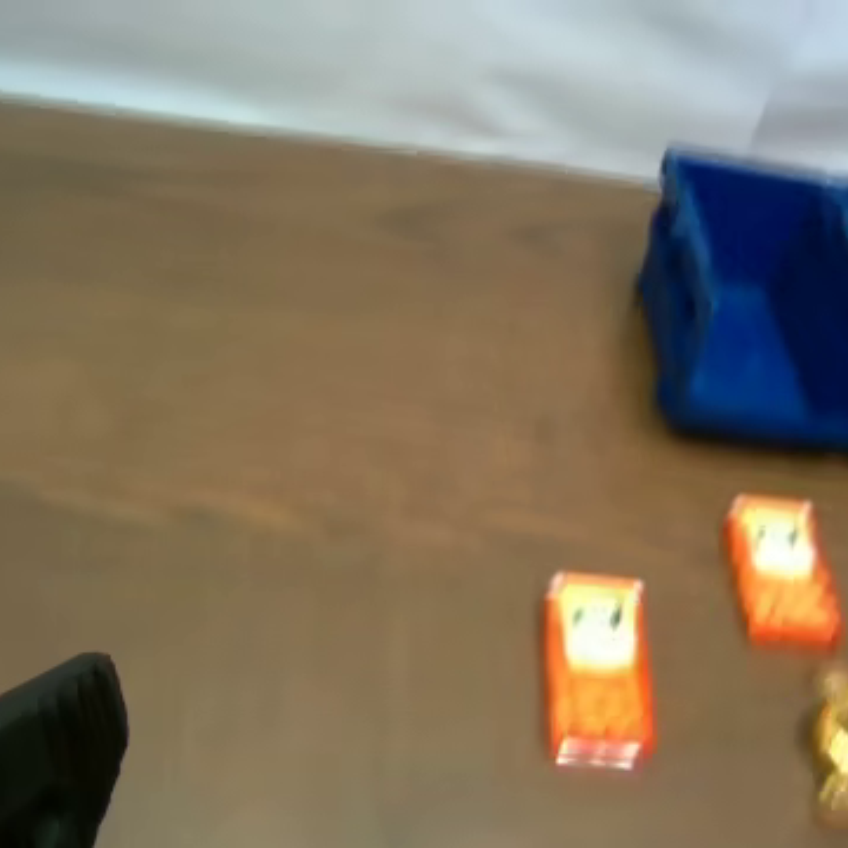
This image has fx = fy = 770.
After img = np.fliplr(img), which side of the gold-wrapped candy at pixel (846, 809) is the orange pack at pixel (594, 604) on, left or right?
Answer: Right
If the orange pack at pixel (594, 604) were moved halfway toward the gold-wrapped candy at pixel (846, 809), would it then be left of the gold-wrapped candy at pixel (846, 809) in the camera's view?
Answer: Yes
